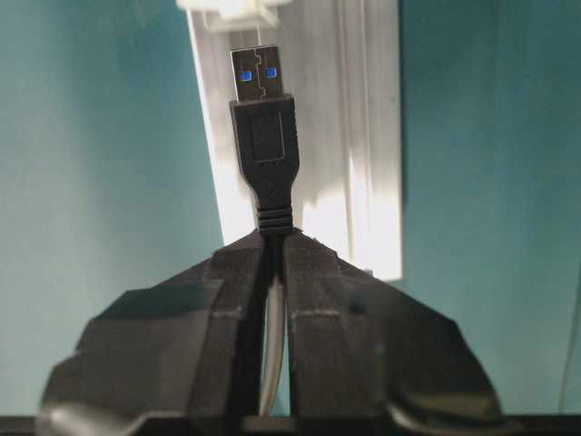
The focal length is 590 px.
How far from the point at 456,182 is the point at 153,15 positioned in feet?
0.40

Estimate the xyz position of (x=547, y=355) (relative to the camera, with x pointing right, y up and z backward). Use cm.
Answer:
(11.8, -5.8, -26.6)

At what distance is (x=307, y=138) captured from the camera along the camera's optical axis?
0.20 meters

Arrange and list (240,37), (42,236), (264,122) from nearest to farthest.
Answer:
(264,122) < (240,37) < (42,236)

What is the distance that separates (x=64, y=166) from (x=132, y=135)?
0.03 metres

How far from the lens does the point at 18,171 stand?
0.662 ft

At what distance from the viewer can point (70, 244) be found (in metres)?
0.21

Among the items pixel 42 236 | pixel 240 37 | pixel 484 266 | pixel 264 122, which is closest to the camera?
pixel 264 122

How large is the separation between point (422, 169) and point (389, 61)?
0.05 metres

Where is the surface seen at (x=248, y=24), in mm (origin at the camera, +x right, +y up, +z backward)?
(-12, 61, -178)

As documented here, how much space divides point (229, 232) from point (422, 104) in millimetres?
83

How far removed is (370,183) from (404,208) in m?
0.02

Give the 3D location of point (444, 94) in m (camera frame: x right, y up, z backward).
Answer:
(0.056, 0.047, -0.209)

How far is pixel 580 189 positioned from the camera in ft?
0.76

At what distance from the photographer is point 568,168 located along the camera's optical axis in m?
0.23

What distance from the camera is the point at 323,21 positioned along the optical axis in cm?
18.3

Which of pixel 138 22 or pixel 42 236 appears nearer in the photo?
pixel 138 22

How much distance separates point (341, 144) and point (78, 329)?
124mm

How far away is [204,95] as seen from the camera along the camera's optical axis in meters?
0.20

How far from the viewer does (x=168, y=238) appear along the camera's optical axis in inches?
8.59

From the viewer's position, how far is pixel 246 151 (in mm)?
146

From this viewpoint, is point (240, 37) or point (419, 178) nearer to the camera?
point (240, 37)

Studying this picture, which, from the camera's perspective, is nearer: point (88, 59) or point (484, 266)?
point (88, 59)
